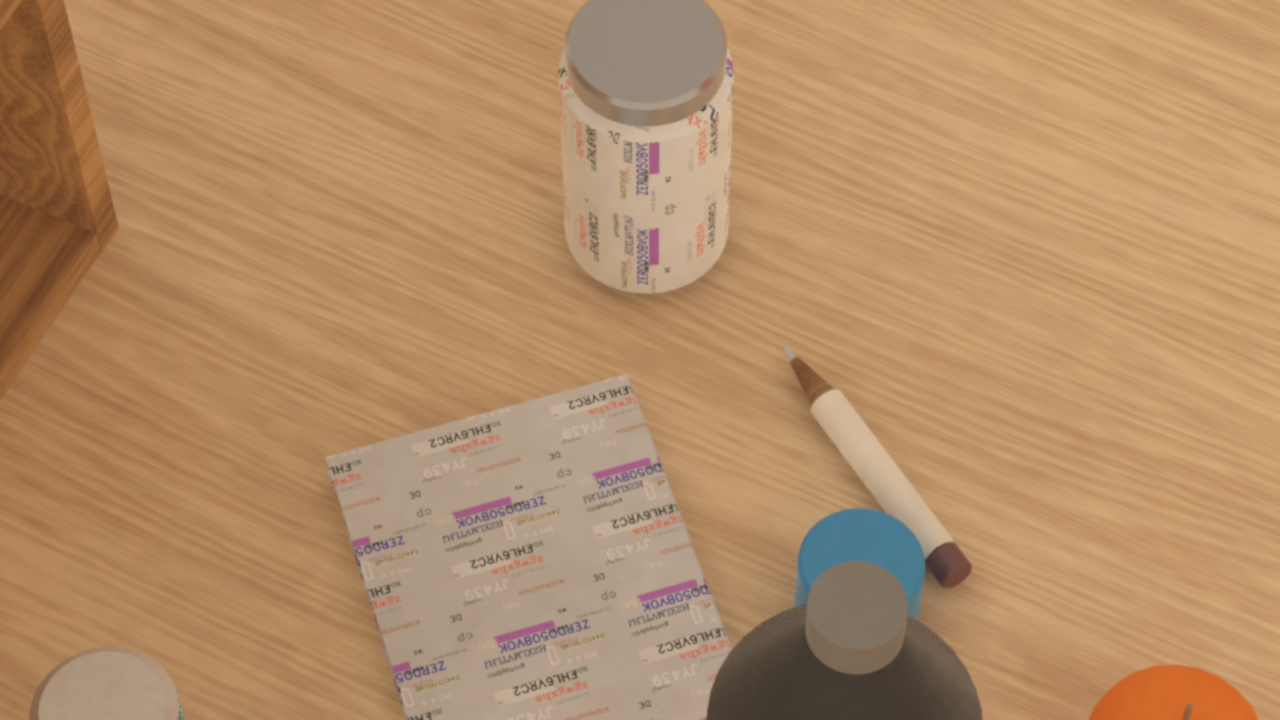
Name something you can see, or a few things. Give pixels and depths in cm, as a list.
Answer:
- marker [881,474]: 133.8 cm

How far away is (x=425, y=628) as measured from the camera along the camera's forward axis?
51.33 inches

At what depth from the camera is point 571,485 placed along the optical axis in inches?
52.71

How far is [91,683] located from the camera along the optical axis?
1.16 metres

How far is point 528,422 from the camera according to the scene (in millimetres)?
1355

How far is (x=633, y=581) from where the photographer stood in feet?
4.31

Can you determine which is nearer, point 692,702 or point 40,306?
point 692,702

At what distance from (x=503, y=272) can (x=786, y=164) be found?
136 mm

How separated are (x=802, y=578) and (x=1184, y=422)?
0.636ft

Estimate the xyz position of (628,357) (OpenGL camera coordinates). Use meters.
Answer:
(-0.005, 0.001, -1.387)

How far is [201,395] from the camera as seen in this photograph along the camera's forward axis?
1378 millimetres

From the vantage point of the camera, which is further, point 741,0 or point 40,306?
point 741,0

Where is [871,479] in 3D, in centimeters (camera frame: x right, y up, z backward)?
(9.5, -4.9, -134.0)

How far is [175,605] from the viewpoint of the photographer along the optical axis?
4.343ft

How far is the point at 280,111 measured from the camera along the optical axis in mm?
1458

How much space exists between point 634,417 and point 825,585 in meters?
0.39

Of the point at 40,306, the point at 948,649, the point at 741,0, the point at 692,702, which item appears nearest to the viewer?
the point at 948,649

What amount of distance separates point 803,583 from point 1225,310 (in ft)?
0.80
